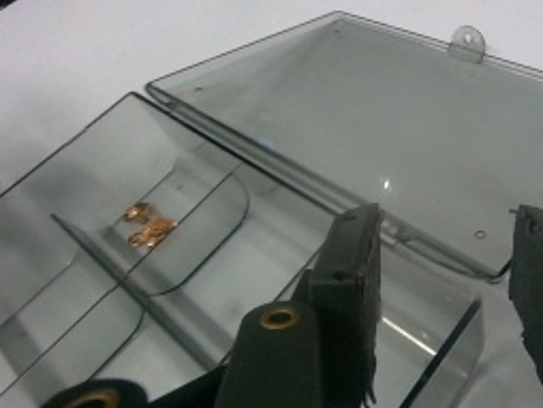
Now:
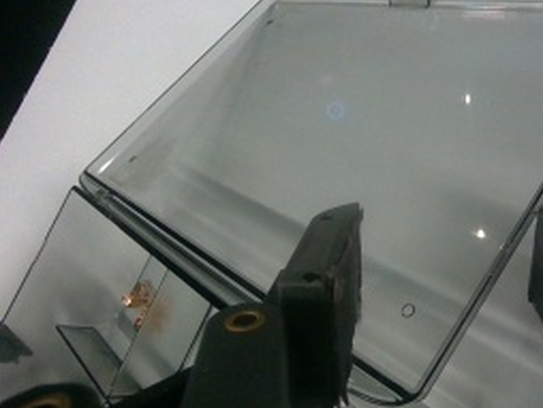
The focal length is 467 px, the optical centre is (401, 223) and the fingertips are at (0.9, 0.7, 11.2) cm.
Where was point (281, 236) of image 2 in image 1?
[324, 186]
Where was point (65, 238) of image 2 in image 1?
[104, 132]
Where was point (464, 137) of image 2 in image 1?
[498, 153]
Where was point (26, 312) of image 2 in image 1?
[28, 192]
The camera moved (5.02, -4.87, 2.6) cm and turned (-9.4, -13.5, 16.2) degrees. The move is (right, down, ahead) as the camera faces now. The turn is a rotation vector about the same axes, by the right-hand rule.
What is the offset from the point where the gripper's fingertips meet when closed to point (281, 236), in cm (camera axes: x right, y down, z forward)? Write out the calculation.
In image 1: (324, 186)
Lens distortion: small
Without the rotation = (324, 186) rotated by (9.4, 13.5, -16.2) degrees = (415, 117)
Shift in x = 415 - 281 = 134 px
Pixels from centre = 415 - 401 = 14 px
Depth = (focal length * move right - pixels from centre * move ahead) / shift = (467 * 5.02 - 14 * 2.6) / 134 = (2344.34 - 36.4) / 134 = 2307.94 / 134 = 17.2 cm
Right of the camera = (x - centre x) * depth / focal length = (281 - 401) * 17.2 / 467 = -4.4 cm
Down from the camera = (y - centre y) * depth / focal length = (236 - 223) * 17.2 / 467 = 0.5 cm
From the fingertips = (right, down, depth) - fingertips = (-4.4, 0.5, 17.2) - (0.9, 0.7, 11.2) = (-5.3, -0.2, 6.0) cm
If I closed now, would that point be between the fingertips? no
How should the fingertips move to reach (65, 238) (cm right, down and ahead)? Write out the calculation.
In image 1: (104, 132)
Lens distortion: small
Without the rotation = (104, 132) rotated by (9.4, 13.5, -16.2) degrees = (211, 132)
Shift in x = 211 - 65 = 146 px
Pixels from centre = 211 - 401 = -190 px
Depth = (focal length * move right - pixels from centre * move ahead) / shift = (467 * 5.02 - (-190) * 2.6) / 146 = (2344.34 - (-494)) / 146 = 2838.34 / 146 = 19.4 cm
Right of the camera = (x - centre x) * depth / focal length = (65 - 401) * 19.4 / 467 = -14.0 cm
Down from the camera = (y - centre y) * depth / focal length = (238 - 223) * 19.4 / 467 = 0.6 cm
From the fingertips = (right, down, depth) - fingertips = (-14.0, 0.6, 19.4) - (0.9, 0.7, 11.2) = (-14.9, -0.1, 8.2) cm
If I closed now, would that point be between the fingertips? no
